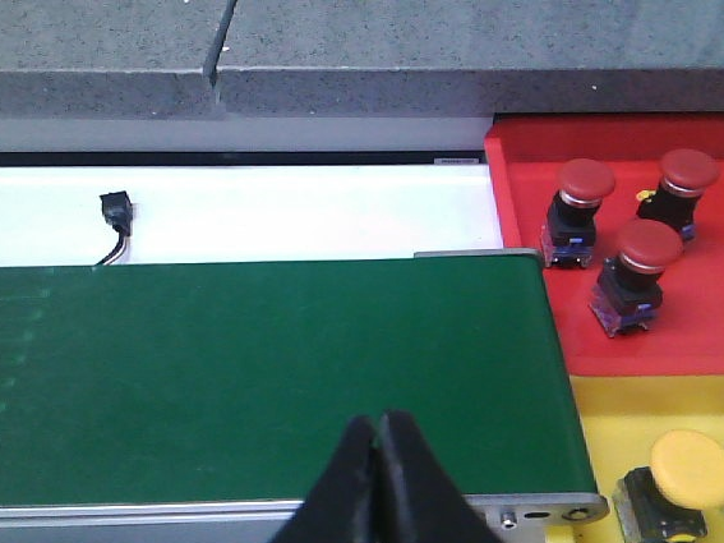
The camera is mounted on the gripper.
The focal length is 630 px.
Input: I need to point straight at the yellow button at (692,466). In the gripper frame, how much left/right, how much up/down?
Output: It's 13.9 cm to the right and 10.3 cm down.
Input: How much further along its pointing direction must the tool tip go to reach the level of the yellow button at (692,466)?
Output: About 14.3 cm along the axis.
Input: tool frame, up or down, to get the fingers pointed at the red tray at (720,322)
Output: In the tool frame, pointing straight at the red tray at (720,322) requires the gripper to move down.
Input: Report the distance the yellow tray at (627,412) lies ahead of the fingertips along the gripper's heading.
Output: The yellow tray at (627,412): 23.8 cm.
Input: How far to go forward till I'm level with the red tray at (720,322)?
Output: Something like 29.8 cm.
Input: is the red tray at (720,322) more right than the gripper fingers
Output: Yep.
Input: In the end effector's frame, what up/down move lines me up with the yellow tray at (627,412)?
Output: The gripper's vertical error to the yellow tray at (627,412), expressed in its own frame, is 13.2 cm down.
